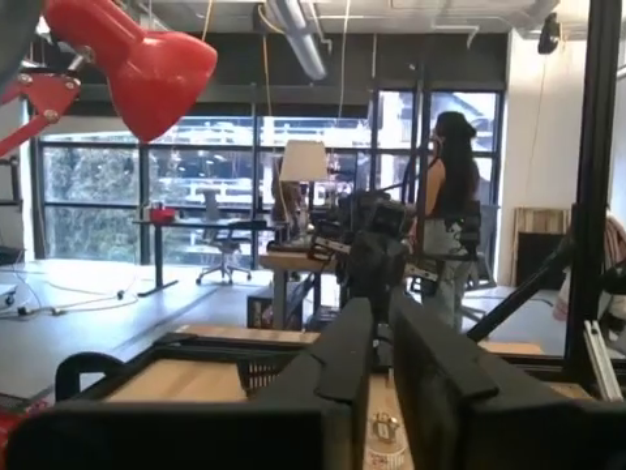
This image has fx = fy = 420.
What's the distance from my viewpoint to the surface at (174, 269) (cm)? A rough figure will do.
About 491 centimeters.
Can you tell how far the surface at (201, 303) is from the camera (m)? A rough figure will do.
About 4.09 meters.
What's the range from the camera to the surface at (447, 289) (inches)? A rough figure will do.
About 81 inches.
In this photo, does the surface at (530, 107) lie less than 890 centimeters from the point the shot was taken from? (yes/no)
Yes.
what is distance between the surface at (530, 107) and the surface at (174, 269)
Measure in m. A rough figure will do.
About 4.10 meters.
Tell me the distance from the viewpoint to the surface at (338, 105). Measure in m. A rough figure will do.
About 4.43 meters.
